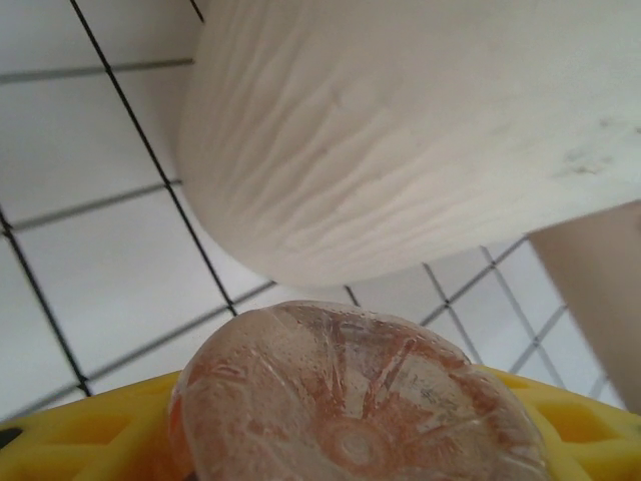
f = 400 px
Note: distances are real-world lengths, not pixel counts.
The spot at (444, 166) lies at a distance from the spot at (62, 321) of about 23cm.
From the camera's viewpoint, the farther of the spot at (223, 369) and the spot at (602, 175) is the spot at (602, 175).
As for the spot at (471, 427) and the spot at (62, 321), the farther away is the spot at (62, 321).
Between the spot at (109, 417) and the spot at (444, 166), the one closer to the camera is the spot at (109, 417).
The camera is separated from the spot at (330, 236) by 21cm.
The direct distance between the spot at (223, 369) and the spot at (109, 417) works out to 2cm.
